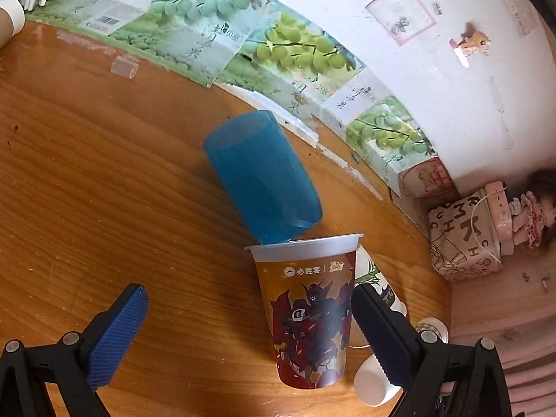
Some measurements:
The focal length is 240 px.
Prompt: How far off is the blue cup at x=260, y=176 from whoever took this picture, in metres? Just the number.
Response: 0.178

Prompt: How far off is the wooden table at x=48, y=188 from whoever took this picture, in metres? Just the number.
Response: 0.139

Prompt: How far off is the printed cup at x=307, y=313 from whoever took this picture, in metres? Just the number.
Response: 0.144

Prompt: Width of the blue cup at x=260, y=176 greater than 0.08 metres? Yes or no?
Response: No.

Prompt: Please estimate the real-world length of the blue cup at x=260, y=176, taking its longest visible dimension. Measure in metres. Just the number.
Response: 0.101

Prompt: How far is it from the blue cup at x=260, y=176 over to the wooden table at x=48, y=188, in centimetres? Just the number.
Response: 16.5

